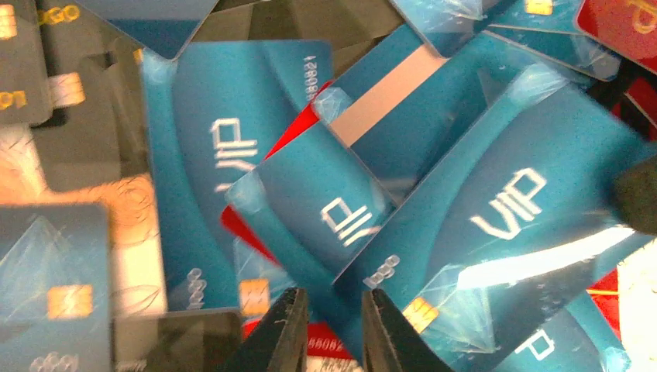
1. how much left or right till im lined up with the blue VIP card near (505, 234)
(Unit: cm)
4.8cm right.
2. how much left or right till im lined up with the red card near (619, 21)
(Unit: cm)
9.0cm right.
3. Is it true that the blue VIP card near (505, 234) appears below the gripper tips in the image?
No.
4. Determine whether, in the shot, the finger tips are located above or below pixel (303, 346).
Above.
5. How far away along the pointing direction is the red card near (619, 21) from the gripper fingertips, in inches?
Around 1.9in.
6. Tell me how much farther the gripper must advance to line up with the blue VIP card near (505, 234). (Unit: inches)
Around 0.3in.
